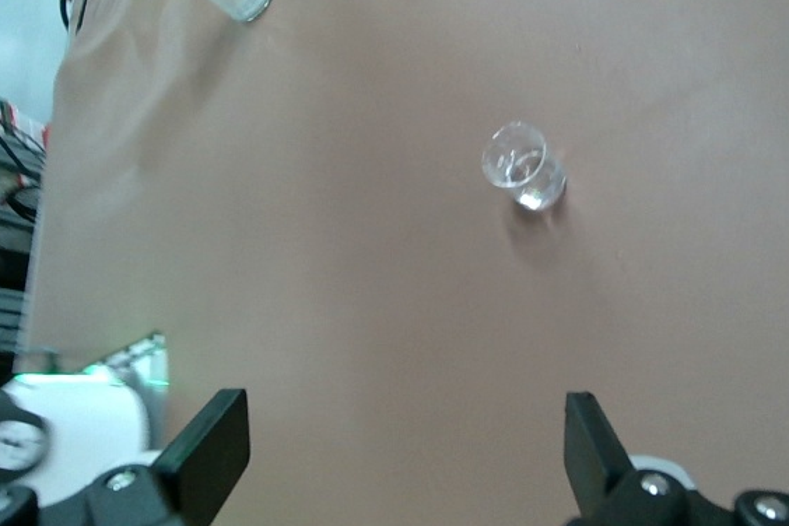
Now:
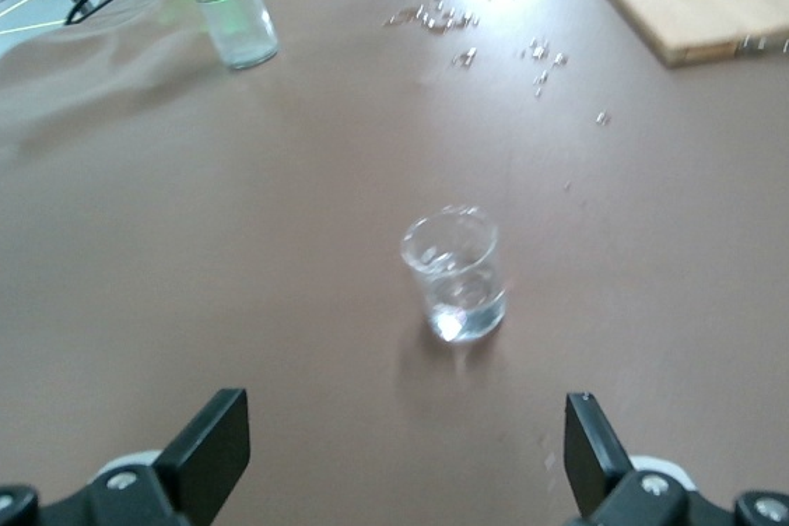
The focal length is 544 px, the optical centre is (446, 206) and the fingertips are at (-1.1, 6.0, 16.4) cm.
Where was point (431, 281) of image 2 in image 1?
[515, 189]
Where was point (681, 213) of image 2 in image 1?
[676, 39]
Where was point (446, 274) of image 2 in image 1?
[524, 183]
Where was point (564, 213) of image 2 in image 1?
[583, 72]
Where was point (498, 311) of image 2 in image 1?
[561, 177]
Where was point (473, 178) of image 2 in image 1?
[500, 64]
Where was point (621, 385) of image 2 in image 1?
[668, 202]
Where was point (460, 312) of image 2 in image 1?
[538, 192]
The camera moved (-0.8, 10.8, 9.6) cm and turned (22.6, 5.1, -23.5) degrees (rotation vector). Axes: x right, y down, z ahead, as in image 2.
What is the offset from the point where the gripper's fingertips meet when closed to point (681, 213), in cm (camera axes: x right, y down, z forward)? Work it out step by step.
In image 1: (676, 39)
Lens distortion: small
Corrected for the turn = (676, 39) rotated by (-22.6, -5.1, 23.5) degrees = (622, 346)
Shift in y = 346 - 213 = 133 px
Pixels from centre = 346 - 206 = 140 px
Depth = (focal length * move down - pixels from centre * move ahead) / shift = (544 * 10.8 - 140 * 9.6) / 133 = (5875.2 - 1344) / 133 = 4531.2 / 133 = 34.1 cm
Right of the camera: about 14.9 cm
Down from the camera: about 0.4 cm
Offset = (right, down, depth) - fingertips = (14.9, 0.4, 34.1) - (-1.1, 6.0, 16.4) = (16.0, -5.6, 17.7) cm
Between the fingers? no
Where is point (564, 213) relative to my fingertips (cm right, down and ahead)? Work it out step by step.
In image 1: (583, 72)
Lens distortion: small
Corrected for the turn = (583, 72) rotated by (-22.6, -5.1, 23.5) degrees = (531, 339)
Shift in y = 339 - 213 = 126 px
Pixels from centre = 339 - 206 = 133 px
Depth = (focal length * move down - pixels from centre * move ahead) / shift = (544 * 10.8 - 133 * 9.6) / 126 = (5875.2 - 1276.8) / 126 = 4598.4 / 126 = 36.5 cm
Right of the camera = (x - centre x) * depth / focal length = (564 - 446) * 36.5 / 544 = 7.9 cm
Down from the camera = (y - centre y) * depth / focal length = (213 - 206) * 36.5 / 544 = 0.5 cm
Offset = (right, down, depth) - fingertips = (7.9, 0.5, 36.5) - (-1.1, 6.0, 16.4) = (9.0, -5.5, 20.1) cm
Between the fingers? no
